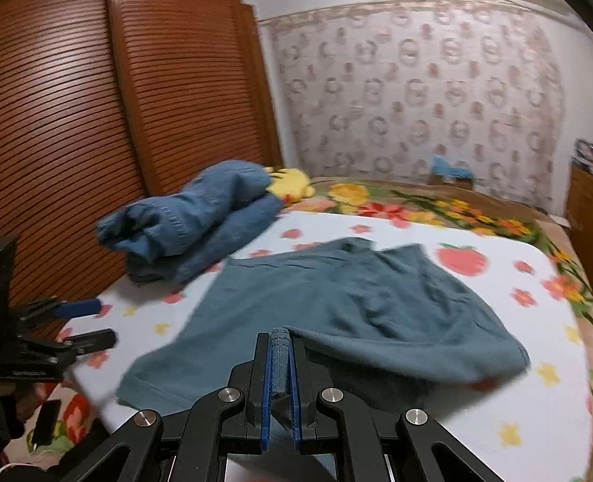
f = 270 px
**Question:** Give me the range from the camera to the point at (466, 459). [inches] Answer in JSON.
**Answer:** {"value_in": 1.8}

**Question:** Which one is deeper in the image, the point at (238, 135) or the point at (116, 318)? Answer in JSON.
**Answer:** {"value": "point at (238, 135)"}

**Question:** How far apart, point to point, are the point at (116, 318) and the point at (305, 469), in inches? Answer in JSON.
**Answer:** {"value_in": 12.2}

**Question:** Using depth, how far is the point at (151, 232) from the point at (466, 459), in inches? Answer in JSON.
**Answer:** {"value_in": 13.3}

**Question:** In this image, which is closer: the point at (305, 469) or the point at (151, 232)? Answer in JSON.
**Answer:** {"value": "point at (305, 469)"}

